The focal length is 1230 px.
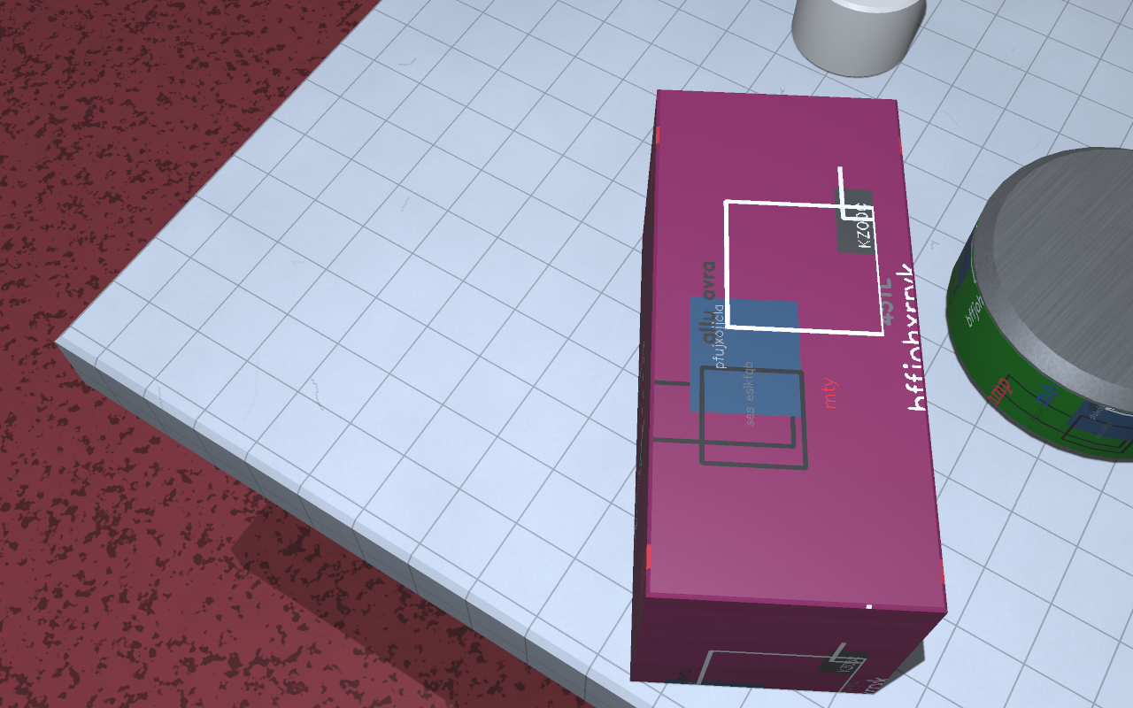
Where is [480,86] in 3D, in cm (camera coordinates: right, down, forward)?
(-2.8, -8.7, 40.0)

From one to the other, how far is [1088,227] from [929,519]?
121 millimetres

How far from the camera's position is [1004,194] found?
1.109ft

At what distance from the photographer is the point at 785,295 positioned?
281 mm

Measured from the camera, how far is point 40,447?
52.73 inches

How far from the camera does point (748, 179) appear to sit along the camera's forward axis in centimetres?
29.7

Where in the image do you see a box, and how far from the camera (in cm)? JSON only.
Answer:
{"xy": [780, 400], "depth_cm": 26.8}

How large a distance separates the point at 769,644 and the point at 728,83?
199 mm

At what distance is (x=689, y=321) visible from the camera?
0.911 feet

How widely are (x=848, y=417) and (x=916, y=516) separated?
0.026 meters

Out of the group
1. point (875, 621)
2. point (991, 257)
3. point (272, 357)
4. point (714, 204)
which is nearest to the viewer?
point (875, 621)

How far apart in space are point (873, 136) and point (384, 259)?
14.7cm

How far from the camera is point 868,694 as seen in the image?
12.04 inches

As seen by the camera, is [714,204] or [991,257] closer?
[714,204]

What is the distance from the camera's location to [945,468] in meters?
0.335

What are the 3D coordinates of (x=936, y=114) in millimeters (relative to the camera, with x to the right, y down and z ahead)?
(118, -77, 395)

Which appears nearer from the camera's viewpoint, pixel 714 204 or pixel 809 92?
pixel 714 204

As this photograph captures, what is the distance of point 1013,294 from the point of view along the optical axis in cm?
32.1
